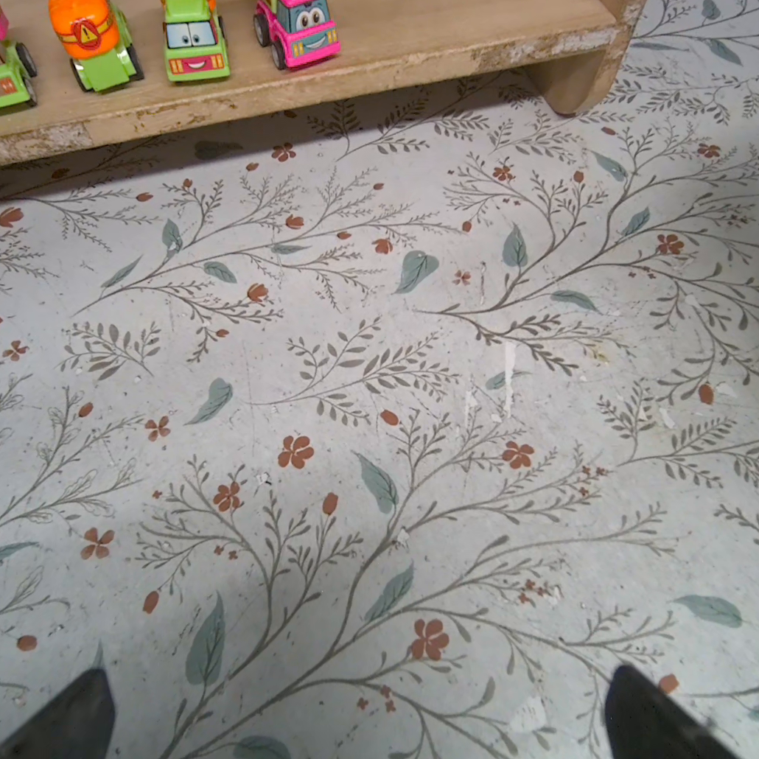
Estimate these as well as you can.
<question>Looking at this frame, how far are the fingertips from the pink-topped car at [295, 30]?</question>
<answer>~266 mm</answer>
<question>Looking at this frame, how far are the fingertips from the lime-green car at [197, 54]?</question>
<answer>~263 mm</answer>
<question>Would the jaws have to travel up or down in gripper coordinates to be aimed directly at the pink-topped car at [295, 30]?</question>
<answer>up</answer>
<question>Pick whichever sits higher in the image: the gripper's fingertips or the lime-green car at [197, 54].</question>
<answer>the lime-green car at [197, 54]</answer>
